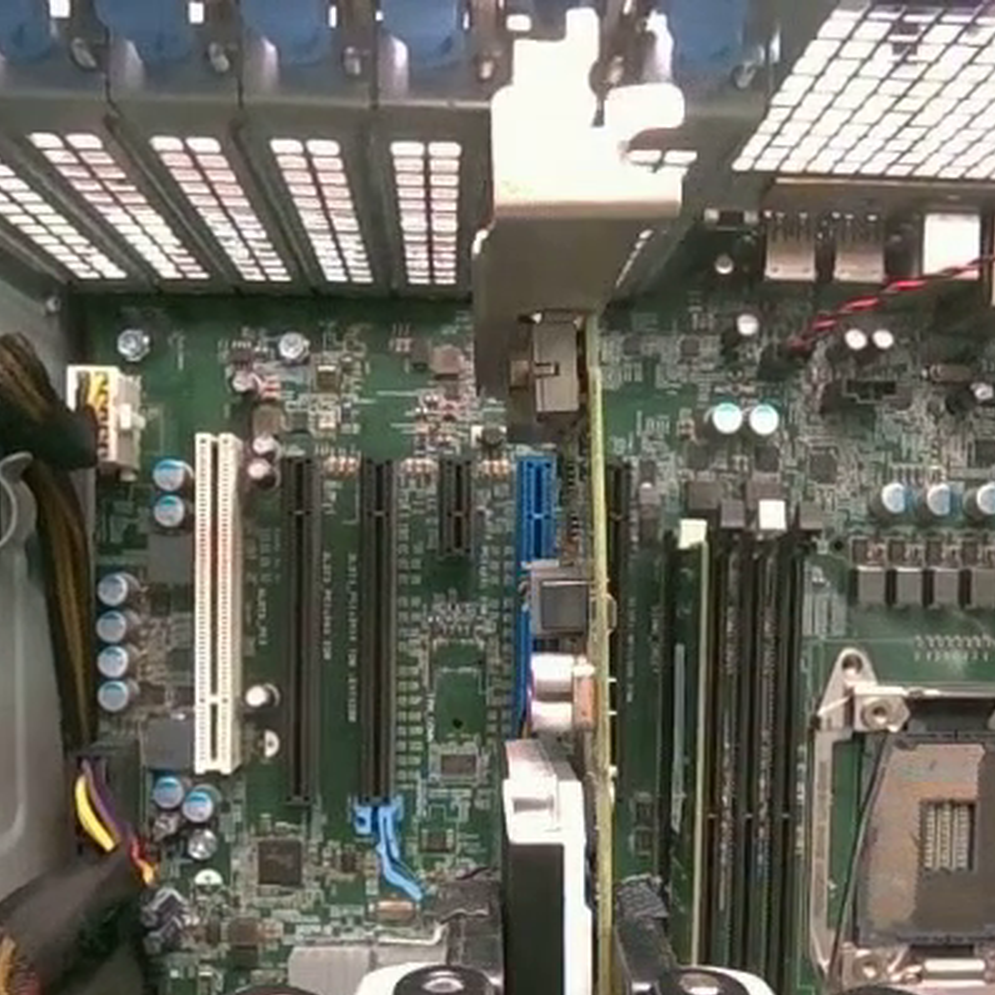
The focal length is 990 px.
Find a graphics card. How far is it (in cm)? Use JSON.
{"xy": [545, 903], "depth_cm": 12.9}
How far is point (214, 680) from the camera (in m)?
0.25
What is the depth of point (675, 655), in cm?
25.4
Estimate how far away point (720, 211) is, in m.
0.24
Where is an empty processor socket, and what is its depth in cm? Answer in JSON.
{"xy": [943, 840], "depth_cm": 27.1}
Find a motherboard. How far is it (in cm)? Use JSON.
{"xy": [369, 379], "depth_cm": 26.0}
